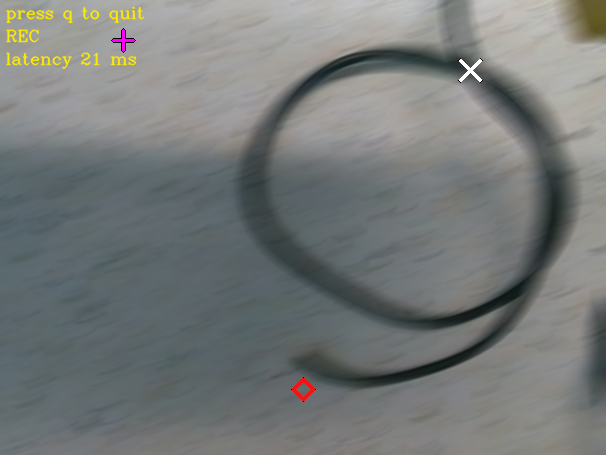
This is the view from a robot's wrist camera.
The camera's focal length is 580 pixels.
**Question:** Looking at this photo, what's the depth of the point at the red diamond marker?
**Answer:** 0.183m from the camera.

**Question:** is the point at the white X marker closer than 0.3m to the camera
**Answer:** Yes

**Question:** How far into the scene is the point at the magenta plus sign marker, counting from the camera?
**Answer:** Close to 0.177m.

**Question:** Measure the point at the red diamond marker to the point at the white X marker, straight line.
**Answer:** Estimated: 0.109m.

